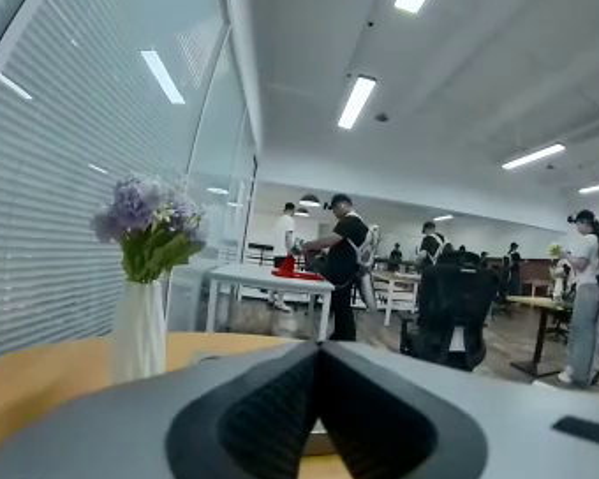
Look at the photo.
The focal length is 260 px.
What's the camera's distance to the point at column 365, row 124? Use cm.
414.1
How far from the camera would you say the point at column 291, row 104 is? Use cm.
395.2
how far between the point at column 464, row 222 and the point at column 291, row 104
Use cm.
399.5
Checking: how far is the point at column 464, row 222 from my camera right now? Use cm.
477.0
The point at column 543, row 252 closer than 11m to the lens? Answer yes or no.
yes
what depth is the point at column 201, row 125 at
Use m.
1.343
